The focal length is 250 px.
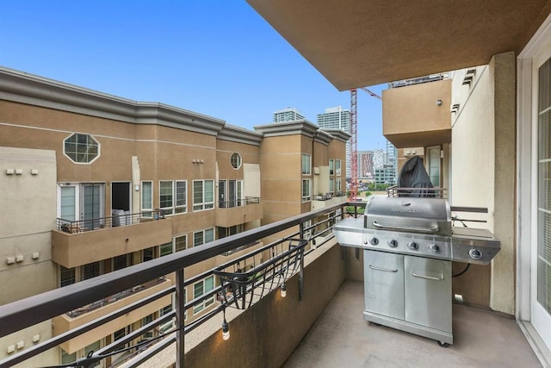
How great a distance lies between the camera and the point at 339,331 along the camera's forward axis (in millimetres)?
2057

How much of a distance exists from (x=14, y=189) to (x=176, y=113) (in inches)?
174

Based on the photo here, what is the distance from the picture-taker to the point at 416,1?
4.95ft

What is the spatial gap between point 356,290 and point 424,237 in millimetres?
1224

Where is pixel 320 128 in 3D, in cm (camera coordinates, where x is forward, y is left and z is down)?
(1362, -244, -297)

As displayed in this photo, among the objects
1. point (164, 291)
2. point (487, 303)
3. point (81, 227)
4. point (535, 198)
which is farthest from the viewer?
point (81, 227)

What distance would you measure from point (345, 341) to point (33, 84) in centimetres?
756

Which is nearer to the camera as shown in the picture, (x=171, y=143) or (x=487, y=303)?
(x=487, y=303)

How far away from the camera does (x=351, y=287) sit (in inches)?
111

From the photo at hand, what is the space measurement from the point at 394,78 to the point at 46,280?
7924 mm

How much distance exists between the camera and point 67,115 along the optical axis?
616cm

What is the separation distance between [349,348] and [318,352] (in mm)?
239

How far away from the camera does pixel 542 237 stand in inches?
70.0

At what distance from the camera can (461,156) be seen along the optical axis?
396 centimetres

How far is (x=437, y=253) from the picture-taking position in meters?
1.78

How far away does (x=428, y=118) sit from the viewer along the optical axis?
14.7ft

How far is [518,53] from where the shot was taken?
2012 mm

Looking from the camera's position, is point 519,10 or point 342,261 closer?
point 519,10

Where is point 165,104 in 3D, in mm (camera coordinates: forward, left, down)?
(7836, 3405, -2457)

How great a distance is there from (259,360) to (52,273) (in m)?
6.76

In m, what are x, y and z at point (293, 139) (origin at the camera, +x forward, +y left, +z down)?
(12.26, -0.86, -2.17)

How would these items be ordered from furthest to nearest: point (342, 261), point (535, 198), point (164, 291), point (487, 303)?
point (342, 261) → point (487, 303) → point (535, 198) → point (164, 291)

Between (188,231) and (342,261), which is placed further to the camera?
(188,231)
